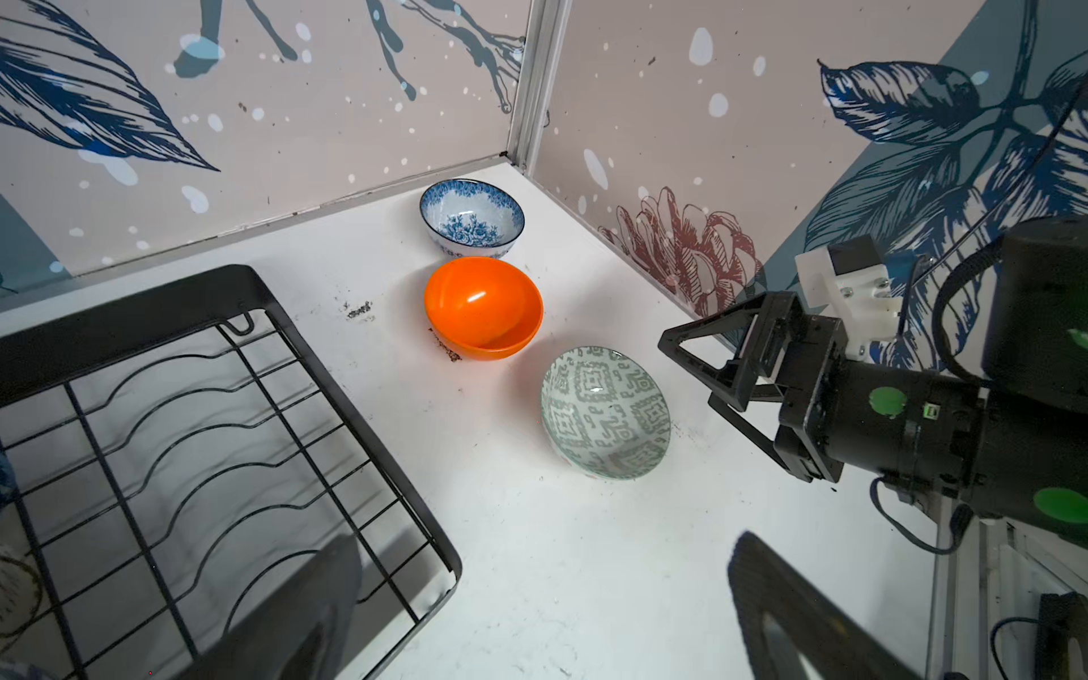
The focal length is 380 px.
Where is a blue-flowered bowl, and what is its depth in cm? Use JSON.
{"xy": [474, 218], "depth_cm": 49.2}
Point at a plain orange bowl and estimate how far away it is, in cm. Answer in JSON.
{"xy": [485, 305], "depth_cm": 40.4}
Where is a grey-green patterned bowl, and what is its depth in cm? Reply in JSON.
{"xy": [602, 402], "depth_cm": 38.3}
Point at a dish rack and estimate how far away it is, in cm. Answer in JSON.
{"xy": [194, 454], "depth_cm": 27.9}
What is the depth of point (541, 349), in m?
0.422
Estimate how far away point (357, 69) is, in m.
0.432
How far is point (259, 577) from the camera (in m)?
0.249
